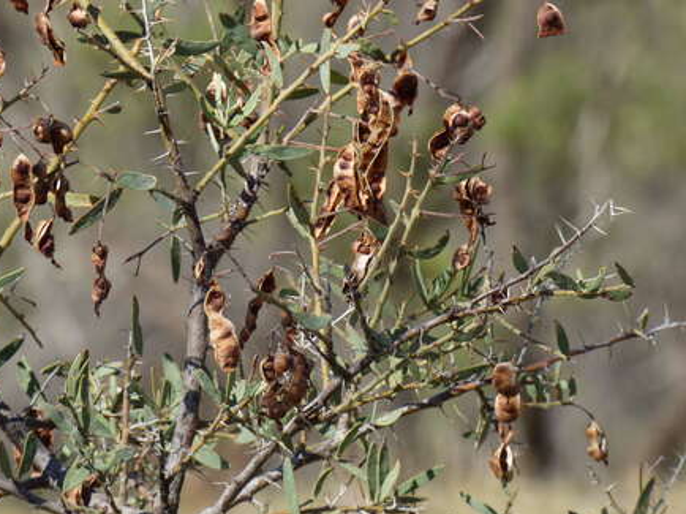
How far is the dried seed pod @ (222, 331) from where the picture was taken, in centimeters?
78.3 centimeters
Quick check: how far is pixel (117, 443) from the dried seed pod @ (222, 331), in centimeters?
9.1 centimeters
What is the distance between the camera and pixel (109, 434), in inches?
33.0 inches
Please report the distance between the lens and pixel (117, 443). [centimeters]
83.3 centimeters
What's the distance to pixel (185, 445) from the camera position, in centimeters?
85.5 centimeters
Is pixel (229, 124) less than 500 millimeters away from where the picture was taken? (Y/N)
N
